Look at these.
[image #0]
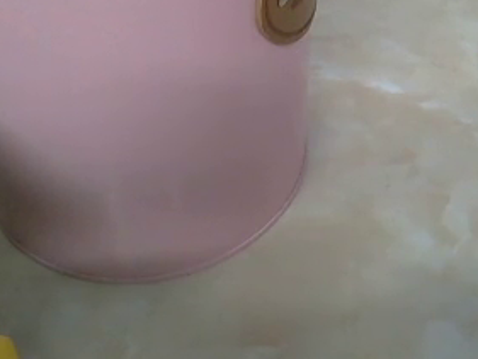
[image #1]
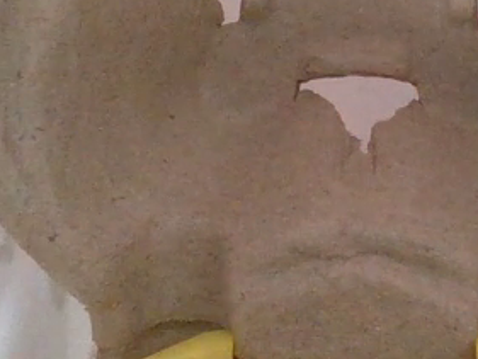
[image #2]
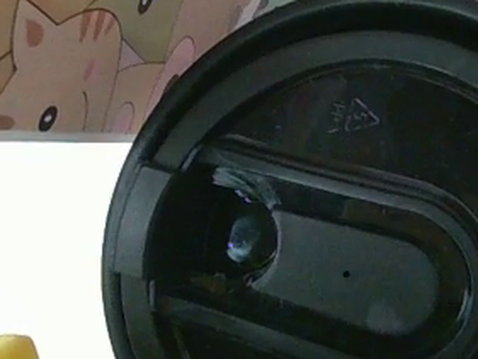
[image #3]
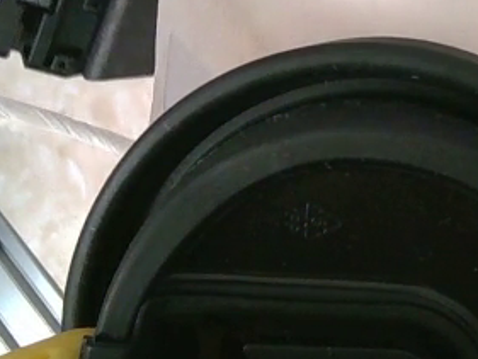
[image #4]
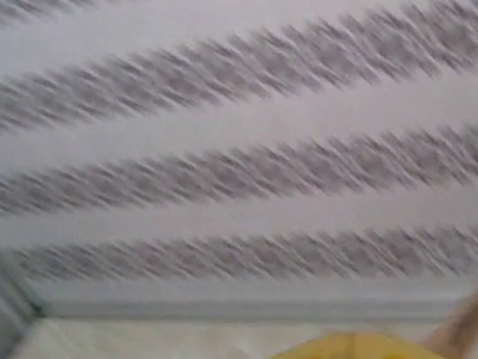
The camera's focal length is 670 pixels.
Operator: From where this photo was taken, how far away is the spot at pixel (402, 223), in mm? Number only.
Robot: 734
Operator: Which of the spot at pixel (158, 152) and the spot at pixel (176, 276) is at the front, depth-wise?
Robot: spot at pixel (158, 152)
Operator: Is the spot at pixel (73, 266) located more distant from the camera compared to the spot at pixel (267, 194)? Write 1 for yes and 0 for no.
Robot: 1
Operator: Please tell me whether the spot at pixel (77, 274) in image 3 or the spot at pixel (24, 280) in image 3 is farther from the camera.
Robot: spot at pixel (24, 280) in image 3
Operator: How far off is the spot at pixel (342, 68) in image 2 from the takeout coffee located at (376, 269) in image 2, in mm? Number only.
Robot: 31
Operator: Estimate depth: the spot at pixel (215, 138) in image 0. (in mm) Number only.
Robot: 169
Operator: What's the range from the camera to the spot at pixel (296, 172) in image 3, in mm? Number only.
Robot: 81
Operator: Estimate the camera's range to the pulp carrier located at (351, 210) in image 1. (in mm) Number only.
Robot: 87
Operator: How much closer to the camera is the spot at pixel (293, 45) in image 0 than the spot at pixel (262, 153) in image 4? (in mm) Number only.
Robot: 575
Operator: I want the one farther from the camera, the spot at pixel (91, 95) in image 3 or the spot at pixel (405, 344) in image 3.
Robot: spot at pixel (91, 95) in image 3
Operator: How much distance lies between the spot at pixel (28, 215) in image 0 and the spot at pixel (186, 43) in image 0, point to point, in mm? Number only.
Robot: 77
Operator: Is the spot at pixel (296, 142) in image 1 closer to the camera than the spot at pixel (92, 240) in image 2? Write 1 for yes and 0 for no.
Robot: 1
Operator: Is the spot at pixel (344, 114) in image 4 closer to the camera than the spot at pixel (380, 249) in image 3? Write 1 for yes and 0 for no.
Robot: 0
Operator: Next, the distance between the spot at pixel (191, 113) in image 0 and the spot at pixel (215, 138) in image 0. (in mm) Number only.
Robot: 13
